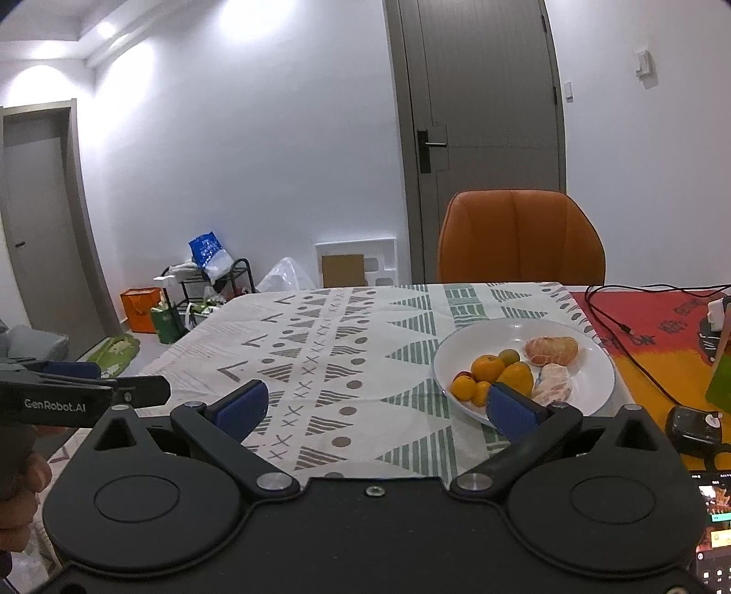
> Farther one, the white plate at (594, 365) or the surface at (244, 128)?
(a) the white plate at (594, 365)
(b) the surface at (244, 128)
(b)
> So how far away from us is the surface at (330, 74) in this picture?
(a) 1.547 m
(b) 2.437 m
(a)
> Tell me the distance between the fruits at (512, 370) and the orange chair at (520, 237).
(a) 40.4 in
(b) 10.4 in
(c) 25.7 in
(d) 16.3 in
(c)
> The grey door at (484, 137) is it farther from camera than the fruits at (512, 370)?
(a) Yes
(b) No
(a)
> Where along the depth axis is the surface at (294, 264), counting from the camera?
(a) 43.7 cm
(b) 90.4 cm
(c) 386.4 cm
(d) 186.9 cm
(d)
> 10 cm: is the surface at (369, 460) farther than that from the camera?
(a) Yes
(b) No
(a)
